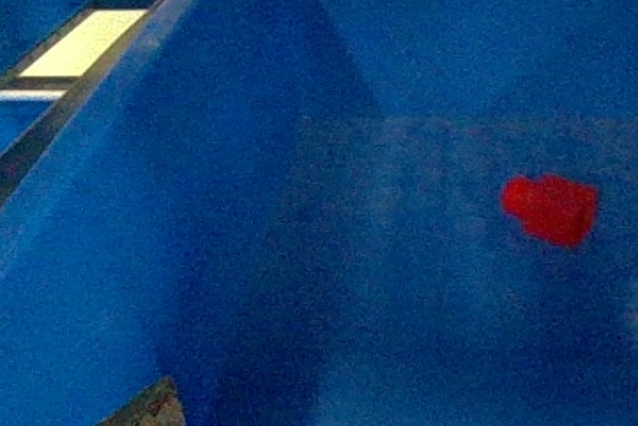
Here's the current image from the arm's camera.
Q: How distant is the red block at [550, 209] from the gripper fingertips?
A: The fingertips are 366 millimeters from the red block at [550, 209].
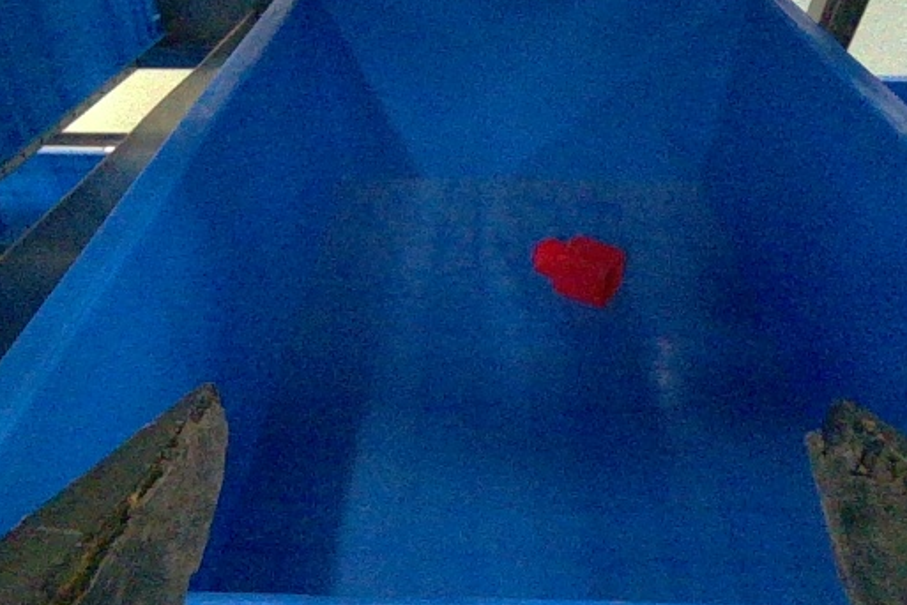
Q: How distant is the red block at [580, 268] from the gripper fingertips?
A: The fingertips are 383 millimeters from the red block at [580, 268].
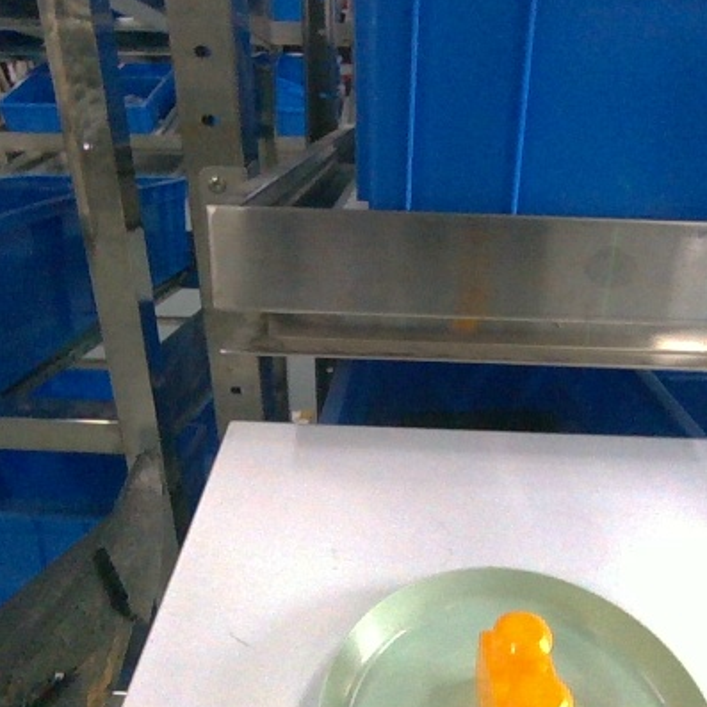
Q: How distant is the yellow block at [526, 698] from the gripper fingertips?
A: The fingertips are 234 millimeters from the yellow block at [526, 698].
